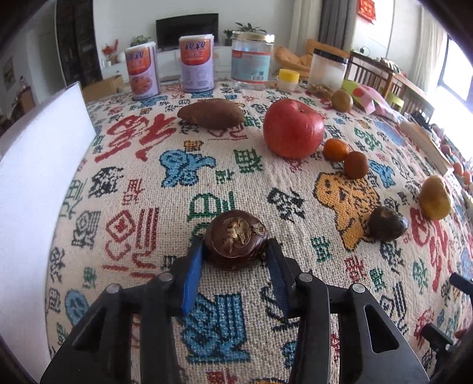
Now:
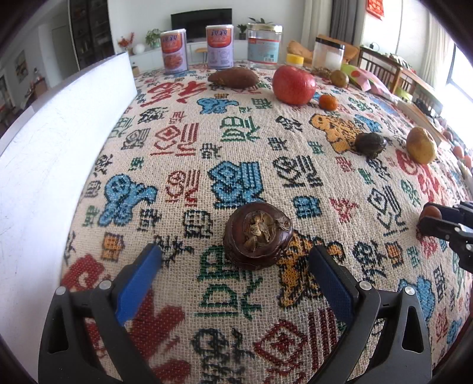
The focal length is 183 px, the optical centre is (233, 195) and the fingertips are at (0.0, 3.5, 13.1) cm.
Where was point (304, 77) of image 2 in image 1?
[309, 120]
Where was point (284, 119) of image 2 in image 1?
[279, 195]
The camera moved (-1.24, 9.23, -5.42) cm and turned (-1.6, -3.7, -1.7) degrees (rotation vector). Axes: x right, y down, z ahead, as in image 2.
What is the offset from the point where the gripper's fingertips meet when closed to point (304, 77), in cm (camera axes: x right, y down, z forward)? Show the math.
Match in image 1: (309, 120)
Lens distortion: too large to triangulate
Depth ≈ 20.3 cm
Right of the camera ≈ 9.9 cm
Down from the camera ≈ -16.6 cm
From the fingertips = (right, down, depth) − fingertips = (9.9, -16.6, 20.3) − (0.0, 3.5, 13.1) = (9.9, -20.1, 7.2) cm
Between the fingers? no
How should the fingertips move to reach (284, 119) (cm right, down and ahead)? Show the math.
Match in image 1: (279, 195)
Lens distortion: too large to triangulate
Depth ≈ 21.0 cm
Right of the camera ≈ 6.3 cm
Down from the camera ≈ -9.6 cm
From the fingertips = (right, down, depth) − fingertips = (6.3, -9.6, 21.0) − (0.0, 3.5, 13.1) = (6.3, -13.1, 7.9) cm
Between the fingers? no
